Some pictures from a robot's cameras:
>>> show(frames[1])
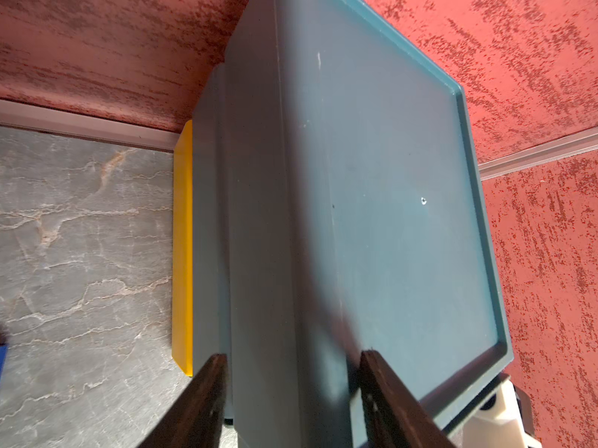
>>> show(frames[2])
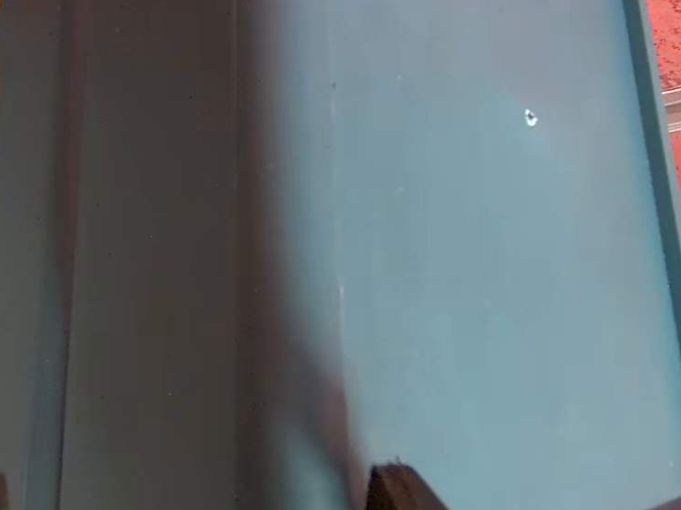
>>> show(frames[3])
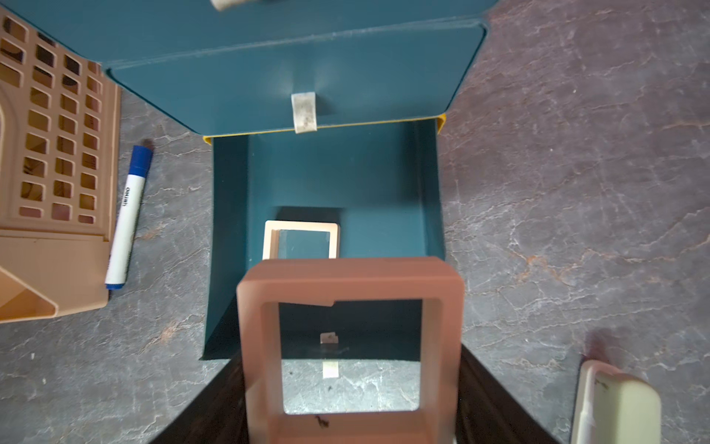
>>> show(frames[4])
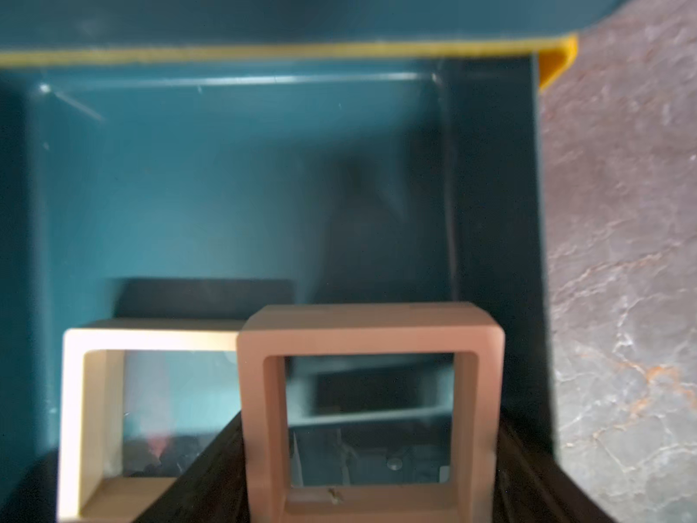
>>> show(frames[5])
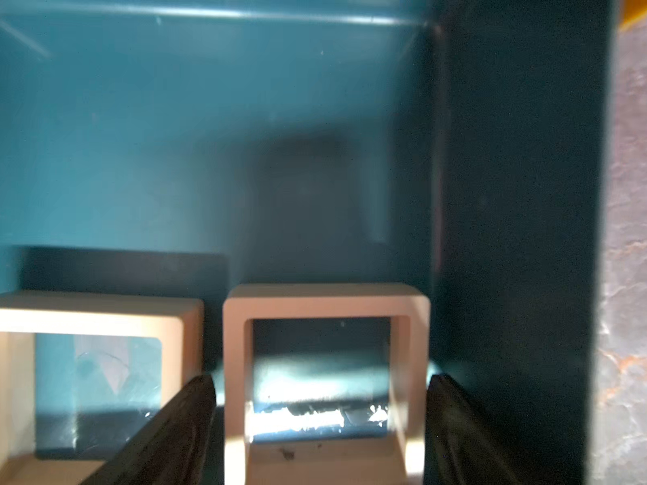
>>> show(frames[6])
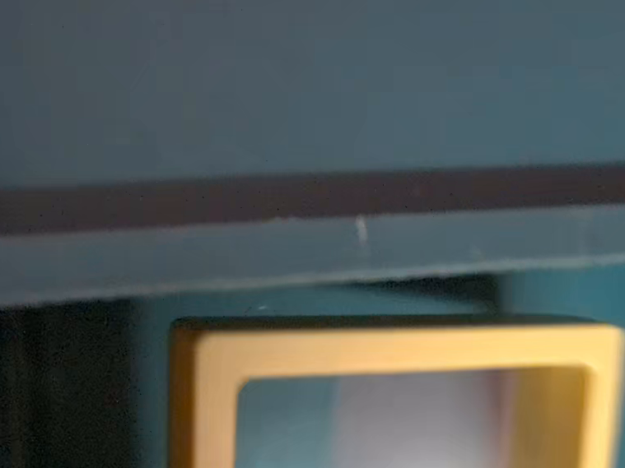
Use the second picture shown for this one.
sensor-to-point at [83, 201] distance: 136 mm
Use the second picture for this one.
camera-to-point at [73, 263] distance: 137 mm
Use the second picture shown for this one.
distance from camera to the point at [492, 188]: 151 mm
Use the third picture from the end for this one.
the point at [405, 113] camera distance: 130 mm
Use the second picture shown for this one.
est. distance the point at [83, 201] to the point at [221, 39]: 56 mm
